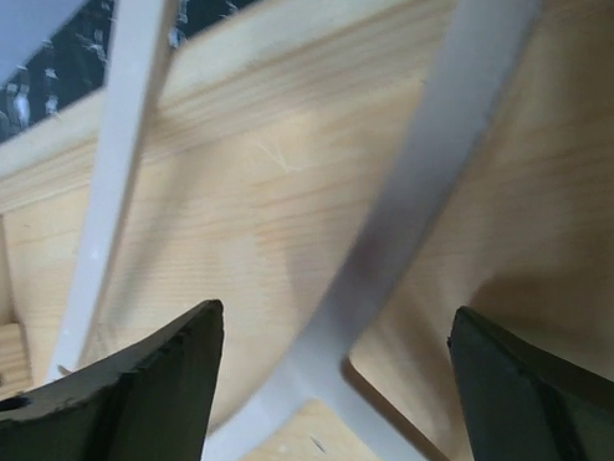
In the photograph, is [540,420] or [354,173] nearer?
[540,420]

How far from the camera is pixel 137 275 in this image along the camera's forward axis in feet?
0.841

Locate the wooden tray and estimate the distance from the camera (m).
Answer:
(609, 199), 0.121 m

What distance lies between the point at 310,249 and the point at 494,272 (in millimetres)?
70

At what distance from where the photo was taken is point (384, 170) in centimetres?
16.3

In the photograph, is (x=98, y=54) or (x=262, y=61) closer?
(x=262, y=61)

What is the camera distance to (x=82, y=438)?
7.1 cm

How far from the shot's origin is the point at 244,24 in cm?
13.3

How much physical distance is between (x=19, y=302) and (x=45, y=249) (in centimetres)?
6.3

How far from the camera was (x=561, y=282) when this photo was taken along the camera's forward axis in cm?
12.9

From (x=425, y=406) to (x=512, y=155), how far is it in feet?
0.279

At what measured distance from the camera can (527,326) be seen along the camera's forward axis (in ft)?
0.444

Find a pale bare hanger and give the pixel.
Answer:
[435,162]

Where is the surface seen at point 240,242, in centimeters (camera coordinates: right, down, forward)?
(-2.8, 0.5, 20.7)

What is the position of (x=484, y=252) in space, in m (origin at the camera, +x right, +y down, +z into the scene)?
(0.053, 0.007, 0.143)

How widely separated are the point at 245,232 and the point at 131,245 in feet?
0.277

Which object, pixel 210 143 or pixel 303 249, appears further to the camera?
pixel 210 143

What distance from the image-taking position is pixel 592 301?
0.125 meters

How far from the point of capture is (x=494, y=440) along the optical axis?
4.20 inches
